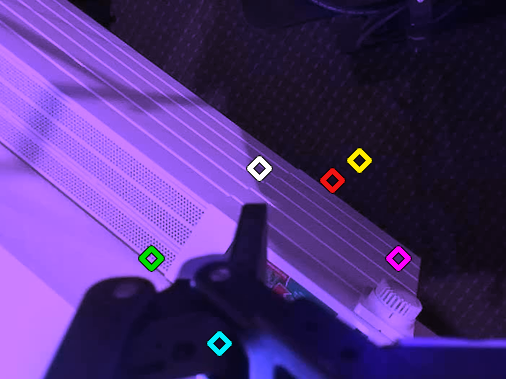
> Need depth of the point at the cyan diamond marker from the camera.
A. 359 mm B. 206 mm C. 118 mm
C
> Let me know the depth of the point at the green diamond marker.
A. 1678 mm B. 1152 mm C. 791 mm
C
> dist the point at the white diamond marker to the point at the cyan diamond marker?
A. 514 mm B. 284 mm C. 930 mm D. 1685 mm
C
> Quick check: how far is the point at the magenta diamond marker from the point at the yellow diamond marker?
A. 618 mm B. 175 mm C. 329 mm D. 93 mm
C
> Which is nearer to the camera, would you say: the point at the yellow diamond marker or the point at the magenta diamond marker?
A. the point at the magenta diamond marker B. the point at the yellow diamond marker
A
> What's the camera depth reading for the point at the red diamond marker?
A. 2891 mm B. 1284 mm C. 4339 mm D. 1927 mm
B
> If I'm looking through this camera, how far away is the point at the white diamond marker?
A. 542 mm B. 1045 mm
B
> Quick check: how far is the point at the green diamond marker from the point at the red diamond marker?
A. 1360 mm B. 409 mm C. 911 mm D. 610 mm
D
